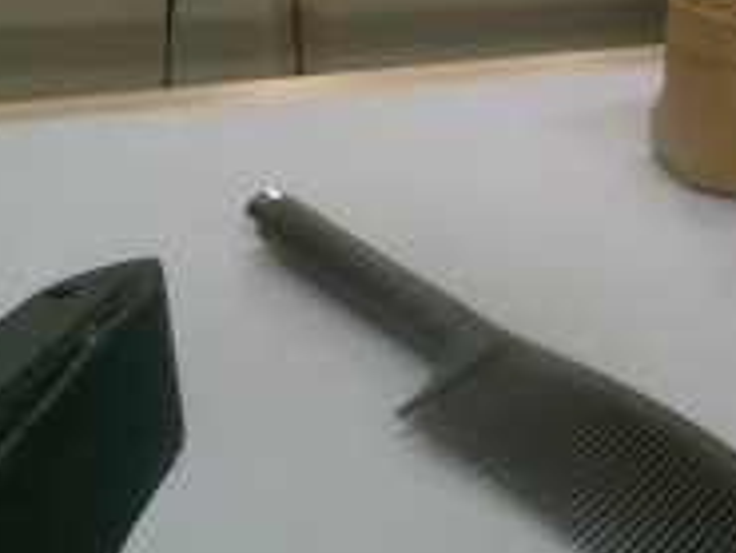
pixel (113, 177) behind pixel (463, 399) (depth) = 14.7 cm
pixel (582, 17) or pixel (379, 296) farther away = pixel (582, 17)
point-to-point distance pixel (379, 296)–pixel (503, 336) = 4.4 cm
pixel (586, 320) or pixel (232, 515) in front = pixel (232, 515)
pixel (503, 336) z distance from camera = 24.9 cm
